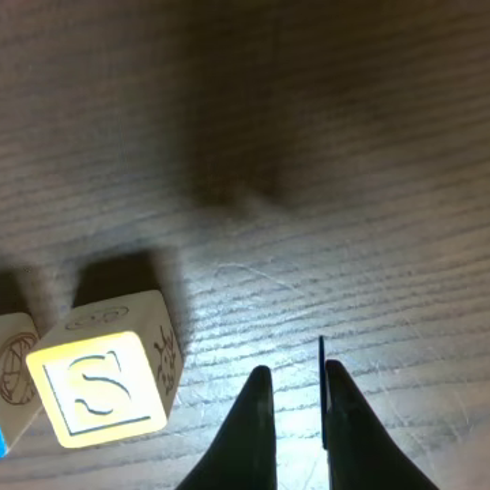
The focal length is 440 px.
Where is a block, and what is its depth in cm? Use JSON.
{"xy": [106, 362], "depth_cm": 11.4}
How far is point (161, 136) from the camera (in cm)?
13.0
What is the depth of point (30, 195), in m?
0.131
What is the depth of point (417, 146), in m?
0.137
